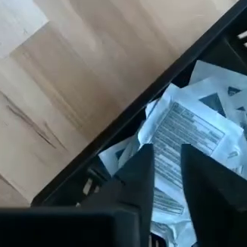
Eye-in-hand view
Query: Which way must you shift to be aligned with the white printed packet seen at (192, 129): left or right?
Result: right
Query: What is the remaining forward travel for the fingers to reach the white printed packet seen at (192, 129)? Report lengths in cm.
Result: roughly 3.0 cm
